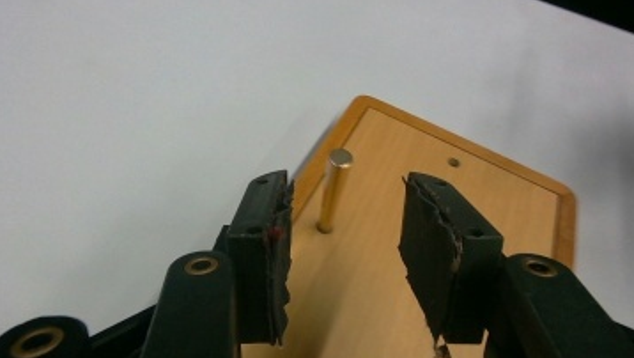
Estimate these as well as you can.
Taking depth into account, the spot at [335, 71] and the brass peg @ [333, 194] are 0.140 meters apart.
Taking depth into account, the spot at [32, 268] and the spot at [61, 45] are 0.143 meters apart.
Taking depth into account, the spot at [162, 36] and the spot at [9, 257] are 0.156 meters apart.
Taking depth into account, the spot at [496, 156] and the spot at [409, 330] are 0.105 meters apart.
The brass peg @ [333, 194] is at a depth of 0.132 meters.
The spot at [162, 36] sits 0.244 meters from the camera.
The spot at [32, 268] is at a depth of 0.146 meters.
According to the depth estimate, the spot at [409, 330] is 0.133 meters from the camera.
